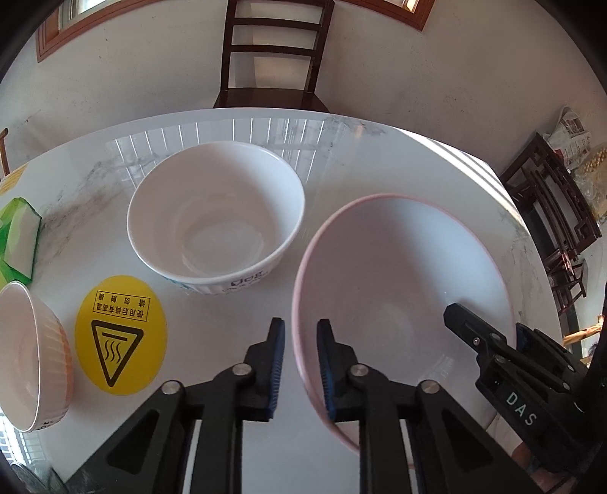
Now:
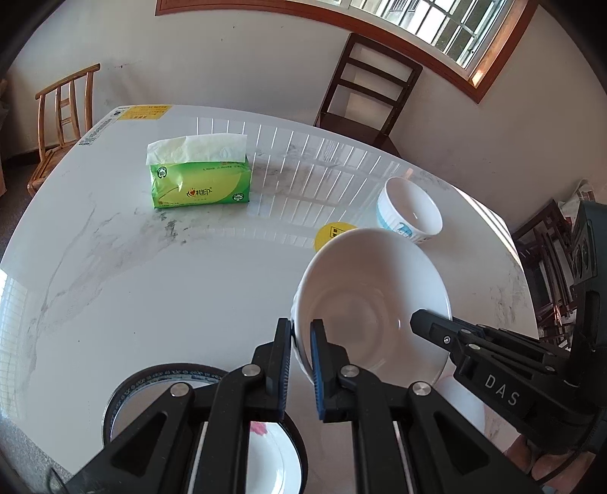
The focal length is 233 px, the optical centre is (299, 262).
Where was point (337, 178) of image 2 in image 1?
[138, 187]
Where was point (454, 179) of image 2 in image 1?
[417, 125]
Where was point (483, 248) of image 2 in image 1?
[463, 219]
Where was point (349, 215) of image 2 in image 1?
[131, 256]
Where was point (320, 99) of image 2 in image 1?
[219, 77]
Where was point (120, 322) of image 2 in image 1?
out of view
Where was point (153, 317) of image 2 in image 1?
out of view
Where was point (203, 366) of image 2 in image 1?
out of view
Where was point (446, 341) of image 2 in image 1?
on the gripper
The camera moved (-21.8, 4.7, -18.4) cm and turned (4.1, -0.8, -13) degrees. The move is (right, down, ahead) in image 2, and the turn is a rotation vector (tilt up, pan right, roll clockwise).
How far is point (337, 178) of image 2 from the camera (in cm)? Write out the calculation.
Match in image 1: (138, 187)
Lens distortion: too large to triangulate
Depth ~ 39.3 cm
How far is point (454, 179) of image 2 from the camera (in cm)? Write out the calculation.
Match in image 1: (417, 125)
Lens distortion: too large to triangulate
Depth ~ 115.6 cm
